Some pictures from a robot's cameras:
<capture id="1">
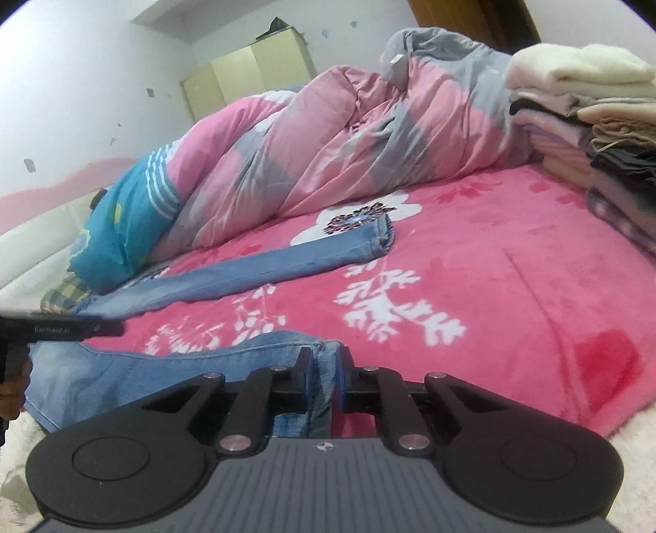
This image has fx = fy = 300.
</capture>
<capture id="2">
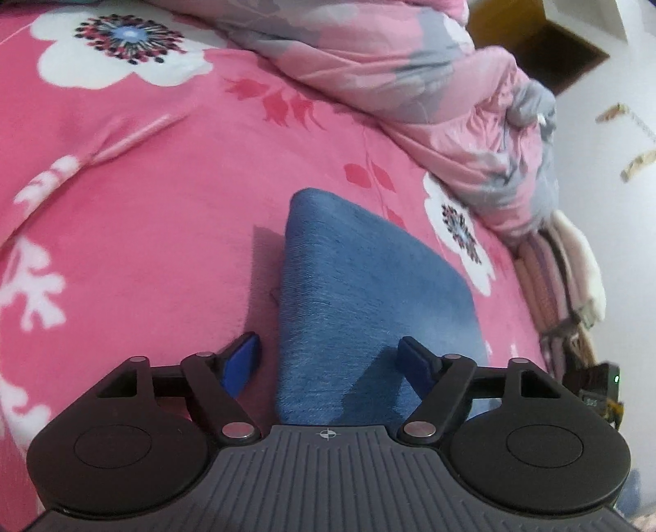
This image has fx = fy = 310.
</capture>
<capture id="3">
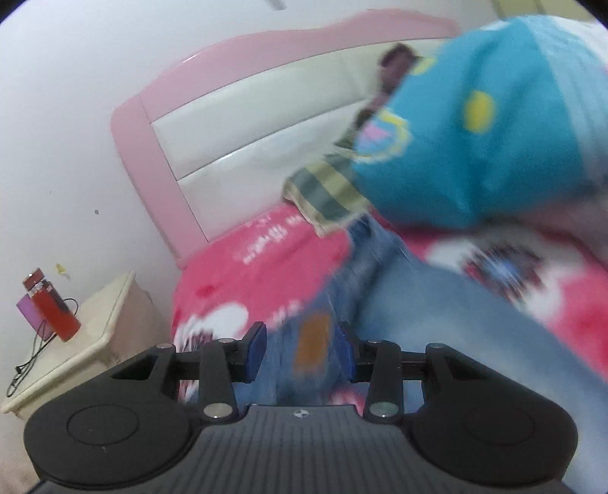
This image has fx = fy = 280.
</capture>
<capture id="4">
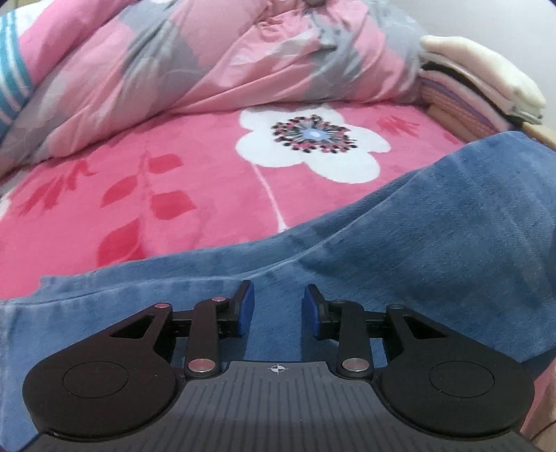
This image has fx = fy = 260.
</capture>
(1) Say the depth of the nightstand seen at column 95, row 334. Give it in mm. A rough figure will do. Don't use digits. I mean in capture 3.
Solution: five hundred thirty-one millimetres
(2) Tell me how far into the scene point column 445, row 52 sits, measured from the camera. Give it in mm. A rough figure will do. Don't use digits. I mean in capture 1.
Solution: six hundred thirteen millimetres
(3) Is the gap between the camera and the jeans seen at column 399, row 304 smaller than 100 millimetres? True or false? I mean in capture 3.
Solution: false
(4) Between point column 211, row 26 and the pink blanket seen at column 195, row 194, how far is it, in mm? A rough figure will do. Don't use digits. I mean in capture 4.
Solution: three hundred fourteen millimetres
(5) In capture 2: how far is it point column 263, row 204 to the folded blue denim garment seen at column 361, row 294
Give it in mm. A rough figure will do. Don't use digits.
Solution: one hundred six millimetres
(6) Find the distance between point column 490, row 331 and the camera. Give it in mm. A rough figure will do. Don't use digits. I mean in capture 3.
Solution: two hundred forty-five millimetres
